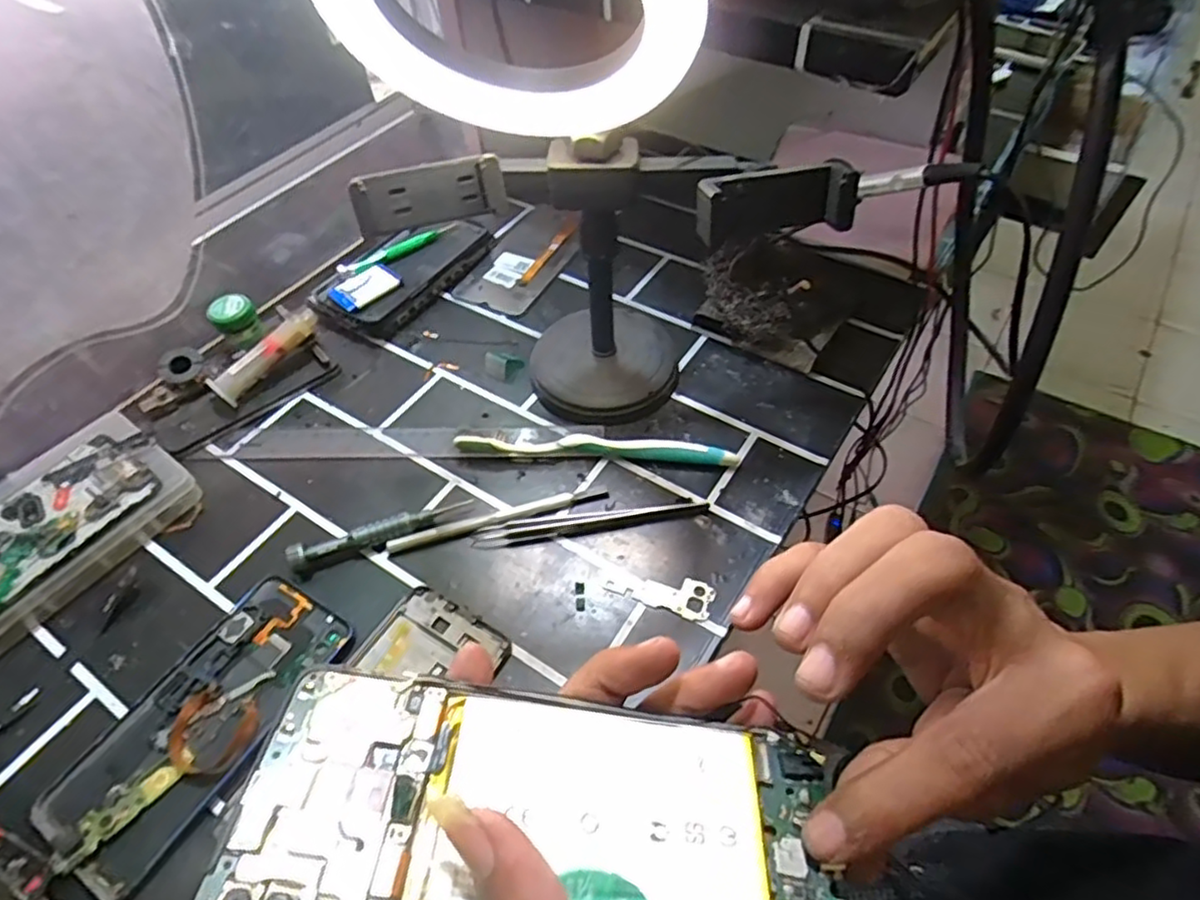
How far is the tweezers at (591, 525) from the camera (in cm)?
41.5
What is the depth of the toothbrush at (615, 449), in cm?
44.4
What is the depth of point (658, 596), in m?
0.383
